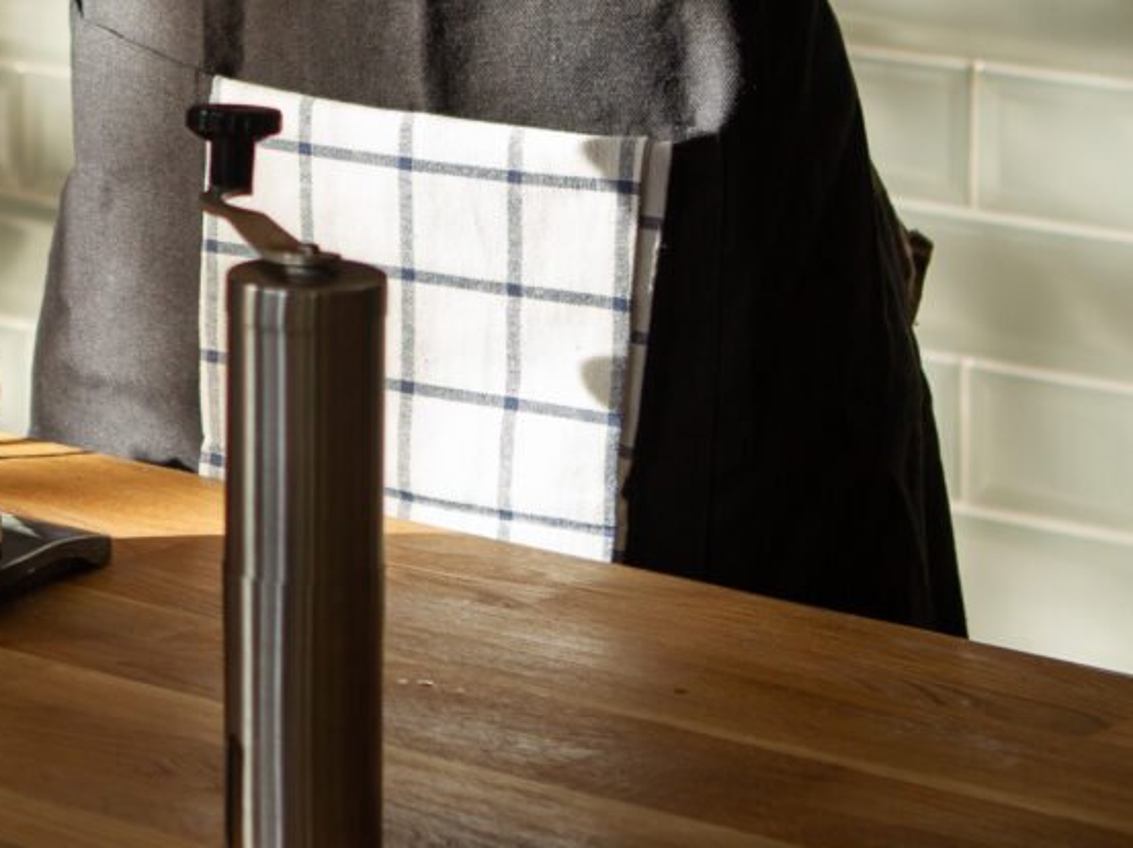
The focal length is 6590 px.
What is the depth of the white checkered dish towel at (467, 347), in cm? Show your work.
Opposite edges: (200, 290), (647, 353)
Physical size ≈ 18.6 cm
Size in the image = √((647 - 200)² + (353 - 290)²) = 451 px
Depth = focal length · physical size / size in the image = 6590 · 18.6 / 451 = 271.8 cm
